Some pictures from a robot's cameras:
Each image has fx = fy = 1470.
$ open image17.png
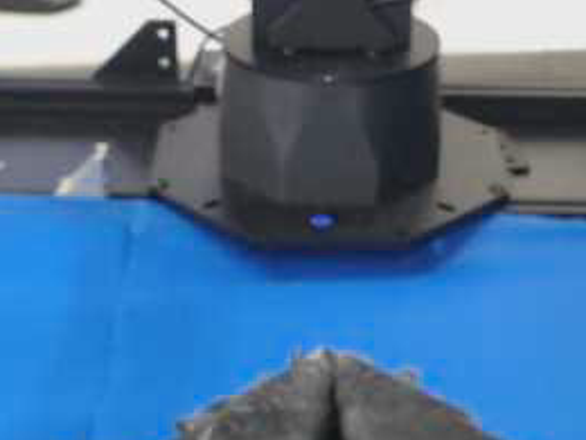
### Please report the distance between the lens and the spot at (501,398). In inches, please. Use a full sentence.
Looking through the camera, the spot at (501,398) is about 26.4 inches away.

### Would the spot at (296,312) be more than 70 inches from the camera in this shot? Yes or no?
No.

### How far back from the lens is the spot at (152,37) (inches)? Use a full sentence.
From the look of it, the spot at (152,37) is 39.7 inches from the camera.

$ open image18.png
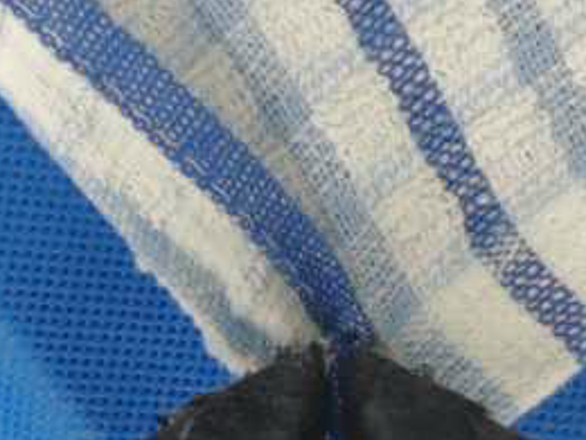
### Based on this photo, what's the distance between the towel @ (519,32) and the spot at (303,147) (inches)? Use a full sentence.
The distance separating the towel @ (519,32) and the spot at (303,147) is roughly 1.2 inches.

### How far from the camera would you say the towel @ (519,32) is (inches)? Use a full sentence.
The towel @ (519,32) lies at roughly 7.0 inches from the camera.

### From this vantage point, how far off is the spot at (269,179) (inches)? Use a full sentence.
From where the picture was taken, the spot at (269,179) is about 7.0 inches away.

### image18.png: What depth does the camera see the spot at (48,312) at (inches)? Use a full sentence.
From the look of it, the spot at (48,312) is 7.0 inches from the camera.

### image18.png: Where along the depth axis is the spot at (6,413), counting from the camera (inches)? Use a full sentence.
The spot at (6,413) is at a depth of 7.1 inches.

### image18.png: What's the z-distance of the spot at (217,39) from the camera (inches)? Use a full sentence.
The camera depth at the spot at (217,39) is 7.0 inches.

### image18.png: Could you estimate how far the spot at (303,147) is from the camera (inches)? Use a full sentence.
The distance from the camera to the spot at (303,147) is 7.0 inches.

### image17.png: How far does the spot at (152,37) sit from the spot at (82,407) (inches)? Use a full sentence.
Taking depth into account, the spot at (82,407) and the spot at (152,37) are 16.1 inches apart.

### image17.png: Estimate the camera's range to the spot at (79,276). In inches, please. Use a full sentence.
From the look of it, the spot at (79,276) is 29.9 inches from the camera.

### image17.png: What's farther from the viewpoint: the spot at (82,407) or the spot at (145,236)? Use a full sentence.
Seen from the camera, of the spot at (82,407) and the spot at (145,236) the further one is the spot at (145,236).

